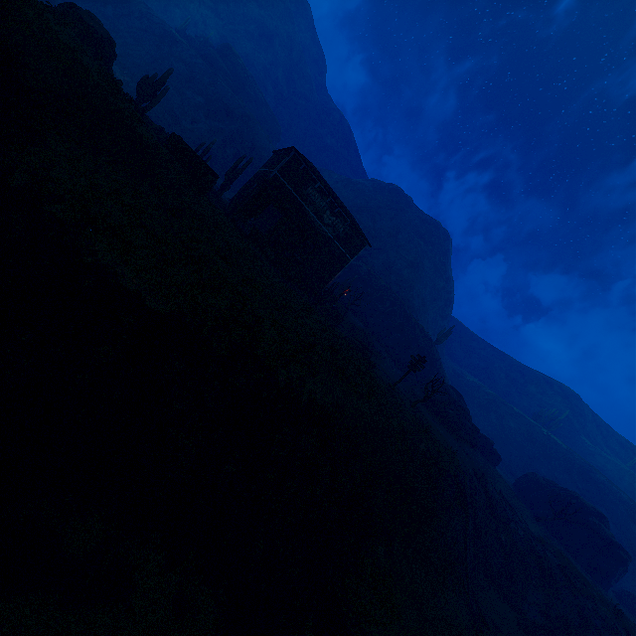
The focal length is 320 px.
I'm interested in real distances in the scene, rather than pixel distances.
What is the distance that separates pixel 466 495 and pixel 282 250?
22.1 metres

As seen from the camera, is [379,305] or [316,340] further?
[379,305]

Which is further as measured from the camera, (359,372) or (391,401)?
(391,401)

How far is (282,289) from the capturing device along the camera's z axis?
18875mm

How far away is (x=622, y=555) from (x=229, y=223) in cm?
4602

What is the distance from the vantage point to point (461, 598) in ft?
54.6

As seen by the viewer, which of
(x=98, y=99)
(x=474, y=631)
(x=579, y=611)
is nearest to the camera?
(x=98, y=99)

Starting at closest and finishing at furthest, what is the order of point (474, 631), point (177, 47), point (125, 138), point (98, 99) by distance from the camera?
point (98, 99)
point (125, 138)
point (474, 631)
point (177, 47)

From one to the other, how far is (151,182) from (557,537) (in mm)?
46655

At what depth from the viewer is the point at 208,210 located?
18047 millimetres

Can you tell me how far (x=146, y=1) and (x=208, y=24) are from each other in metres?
12.3

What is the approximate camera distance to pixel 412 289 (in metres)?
55.0

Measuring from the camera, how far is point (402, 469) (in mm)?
16656

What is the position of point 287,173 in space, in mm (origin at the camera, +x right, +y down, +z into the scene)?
(-2311, -11026, 24250)

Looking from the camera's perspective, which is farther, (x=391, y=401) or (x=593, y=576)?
(x=593, y=576)

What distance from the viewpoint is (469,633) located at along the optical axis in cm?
1534

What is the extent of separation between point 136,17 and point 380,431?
218ft

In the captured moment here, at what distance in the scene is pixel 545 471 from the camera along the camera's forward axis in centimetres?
5197

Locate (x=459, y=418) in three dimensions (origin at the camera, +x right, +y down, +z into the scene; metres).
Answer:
(14.76, 10.52, 33.16)

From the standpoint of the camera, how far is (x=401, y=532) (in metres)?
15.2

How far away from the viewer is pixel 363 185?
69.9m

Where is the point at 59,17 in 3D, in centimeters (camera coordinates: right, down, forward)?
(-1117, -1298, 1373)

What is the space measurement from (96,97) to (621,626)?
1788 inches
